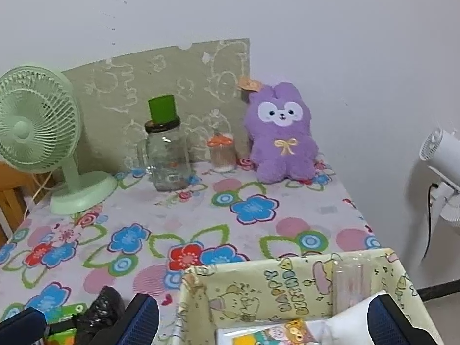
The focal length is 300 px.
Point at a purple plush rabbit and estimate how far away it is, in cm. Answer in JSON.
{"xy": [285, 149], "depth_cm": 57.0}
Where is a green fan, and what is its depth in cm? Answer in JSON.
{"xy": [32, 112], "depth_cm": 38.1}
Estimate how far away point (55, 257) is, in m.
0.43
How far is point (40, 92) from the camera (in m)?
0.37
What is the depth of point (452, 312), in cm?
110.5
